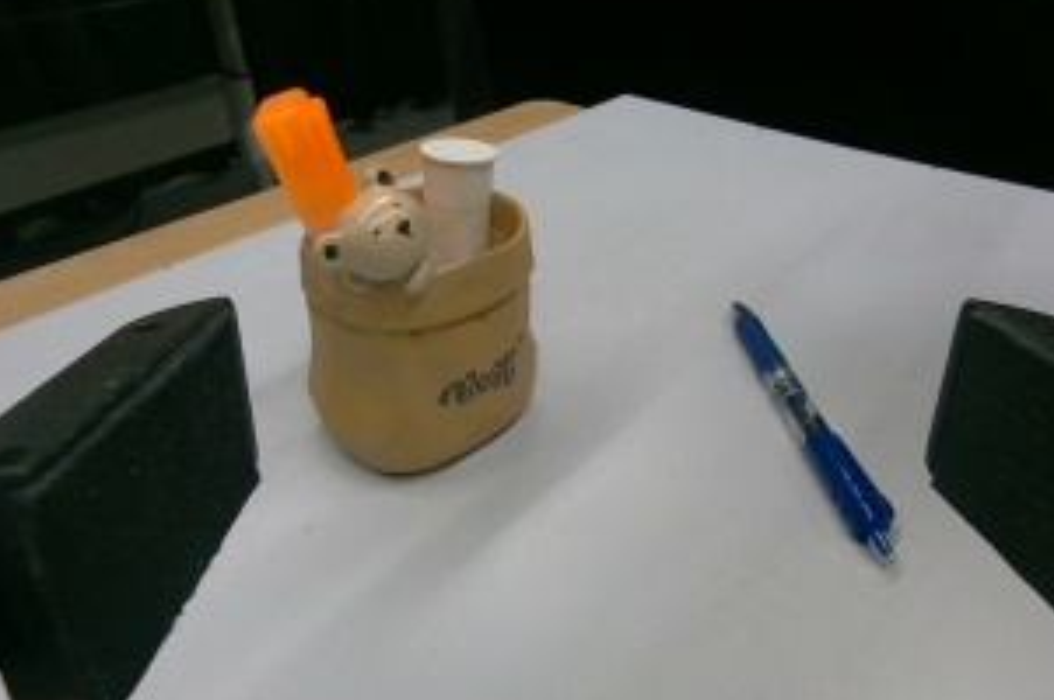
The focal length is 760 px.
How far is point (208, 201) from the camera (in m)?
2.037
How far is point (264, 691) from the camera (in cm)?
20.4
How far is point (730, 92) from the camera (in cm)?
105.8
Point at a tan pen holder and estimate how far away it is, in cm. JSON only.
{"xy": [418, 358], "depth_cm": 24.3}
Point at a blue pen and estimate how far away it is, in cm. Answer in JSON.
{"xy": [863, 505], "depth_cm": 24.2}
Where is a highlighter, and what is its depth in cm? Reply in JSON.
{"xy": [295, 134], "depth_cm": 22.0}
